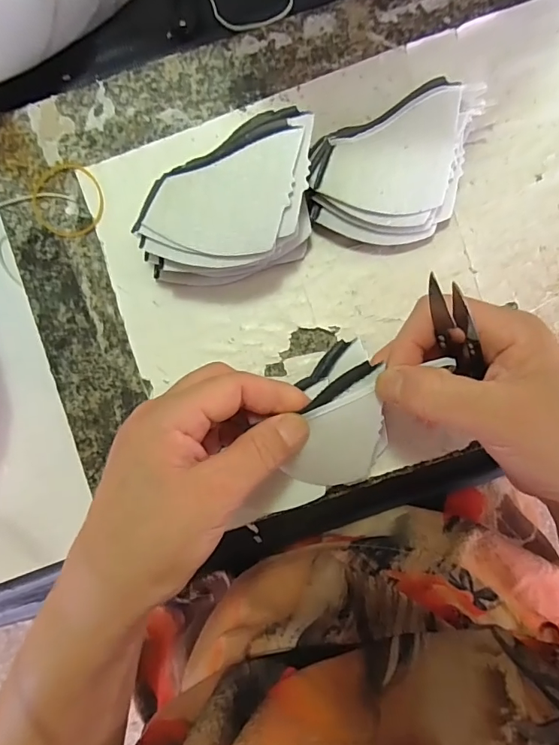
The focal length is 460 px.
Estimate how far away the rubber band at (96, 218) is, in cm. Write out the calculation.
Edge pixels: (67, 162), (67, 239)
Physical size ≈ 4.9 cm
Size in the image = 239 − 162 = 77 px
Depth = focal length × physical size / size in the image = 460 × 4.9 / 77 = 29.3 cm
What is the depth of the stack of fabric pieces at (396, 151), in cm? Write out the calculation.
Edge pixels: (308, 158), (464, 158)
Physical size ≈ 9.3 cm
Size in the image = 464 − 308 = 156 px
Depth = focal length × physical size / size in the image = 460 × 9.3 / 156 = 27.4 cm
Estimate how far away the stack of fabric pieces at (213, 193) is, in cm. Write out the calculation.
Edge pixels: (132, 228), (311, 227)
Physical size ≈ 10.5 cm
Size in the image = √((311 − 132)² + (228 − 227)²) = 179 px
Depth = focal length × physical size / size in the image = 460 × 10.5 / 179 = 27.0 cm
